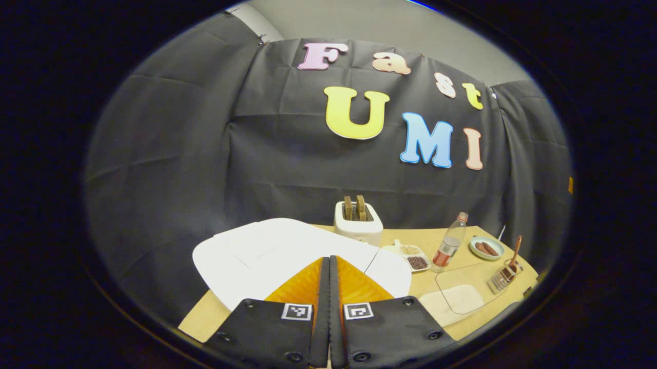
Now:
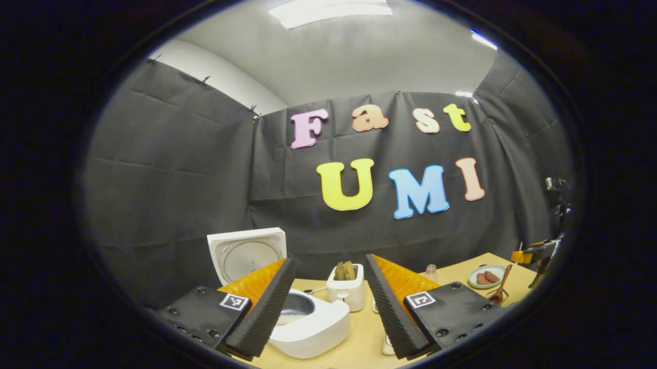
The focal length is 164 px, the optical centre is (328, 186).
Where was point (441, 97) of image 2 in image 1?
[462, 74]
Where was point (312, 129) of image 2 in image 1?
[326, 57]
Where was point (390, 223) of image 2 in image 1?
[393, 165]
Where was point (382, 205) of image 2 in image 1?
[388, 144]
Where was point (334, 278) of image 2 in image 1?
[344, 216]
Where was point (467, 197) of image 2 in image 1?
[467, 163]
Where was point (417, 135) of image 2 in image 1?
[435, 92]
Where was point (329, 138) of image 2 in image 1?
[344, 67]
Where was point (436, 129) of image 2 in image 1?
[453, 95]
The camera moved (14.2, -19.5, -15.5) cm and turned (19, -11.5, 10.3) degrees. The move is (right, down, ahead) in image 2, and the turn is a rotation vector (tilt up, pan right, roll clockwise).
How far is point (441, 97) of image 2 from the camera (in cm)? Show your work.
Match in image 1: (462, 74)
Lens distortion: too large to triangulate
Depth by eye: about 96.9 cm
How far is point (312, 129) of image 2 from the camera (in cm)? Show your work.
Match in image 1: (326, 57)
Lens distortion: too large to triangulate
Depth by eye: about 120.9 cm
